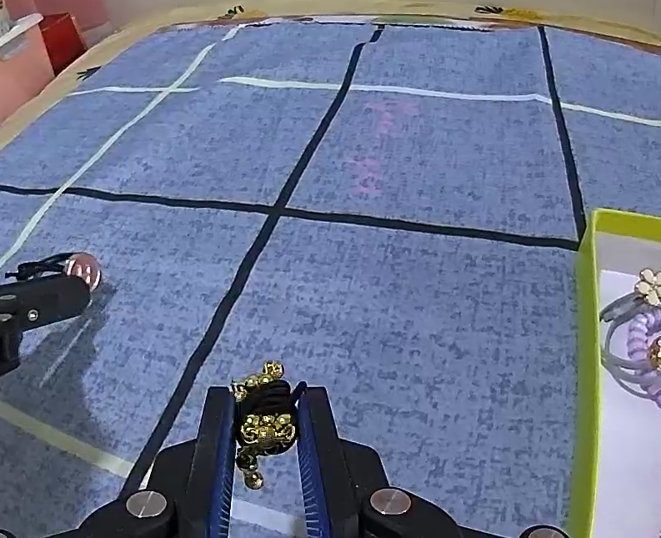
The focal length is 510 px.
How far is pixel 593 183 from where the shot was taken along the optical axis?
10.68 inches

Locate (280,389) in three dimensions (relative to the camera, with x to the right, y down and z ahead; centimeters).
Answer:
(-1.2, 2.9, 11.9)

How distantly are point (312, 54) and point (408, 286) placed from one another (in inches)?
11.30

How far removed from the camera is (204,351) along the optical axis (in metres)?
0.21

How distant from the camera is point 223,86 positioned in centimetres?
39.8

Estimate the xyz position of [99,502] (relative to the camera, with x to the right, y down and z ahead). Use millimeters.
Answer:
(-82, 86, 160)

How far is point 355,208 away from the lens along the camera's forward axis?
27.0 cm

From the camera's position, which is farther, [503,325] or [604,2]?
[604,2]

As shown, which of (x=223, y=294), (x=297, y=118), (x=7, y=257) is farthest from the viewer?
(x=297, y=118)

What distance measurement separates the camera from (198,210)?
28.0 cm

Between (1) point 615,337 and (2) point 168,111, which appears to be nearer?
(1) point 615,337

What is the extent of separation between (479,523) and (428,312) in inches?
3.65

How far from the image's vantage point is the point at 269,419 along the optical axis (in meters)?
0.12

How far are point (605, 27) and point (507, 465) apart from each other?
1.33 metres

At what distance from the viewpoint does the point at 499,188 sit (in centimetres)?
27.3

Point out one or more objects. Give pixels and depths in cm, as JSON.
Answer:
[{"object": "green-rimmed white tray", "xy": [591, 384], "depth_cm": 15.5}]

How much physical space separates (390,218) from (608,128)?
7.46 inches

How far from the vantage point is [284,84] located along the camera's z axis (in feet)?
1.27
